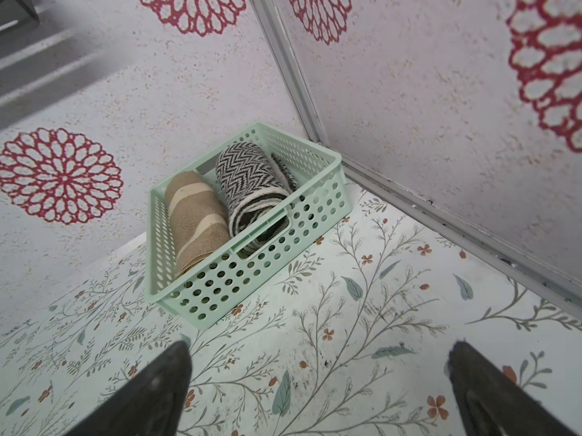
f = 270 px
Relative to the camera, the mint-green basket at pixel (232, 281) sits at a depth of 31.9 cm.
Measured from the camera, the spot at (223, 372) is 28.5 cm away.
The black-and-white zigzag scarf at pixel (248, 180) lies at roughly 39.7 cm from the camera.
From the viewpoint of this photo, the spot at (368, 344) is 23.2 cm away.
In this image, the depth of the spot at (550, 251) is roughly 23.3 cm.
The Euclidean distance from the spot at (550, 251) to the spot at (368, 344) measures 19.9 cm.
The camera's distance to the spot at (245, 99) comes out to 57.9 cm.
